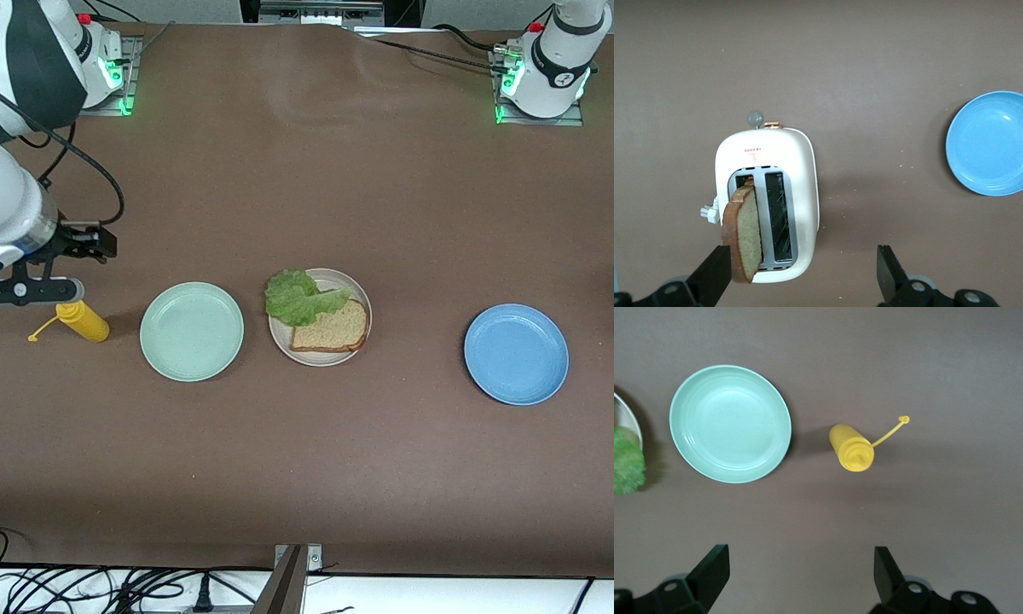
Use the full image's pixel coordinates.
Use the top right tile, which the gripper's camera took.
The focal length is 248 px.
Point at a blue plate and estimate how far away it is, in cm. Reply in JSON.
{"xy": [987, 142], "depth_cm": 48.0}
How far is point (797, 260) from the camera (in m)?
0.349
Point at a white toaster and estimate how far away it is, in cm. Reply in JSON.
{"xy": [800, 191], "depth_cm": 34.6}
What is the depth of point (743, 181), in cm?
36.6
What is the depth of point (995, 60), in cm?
47.4
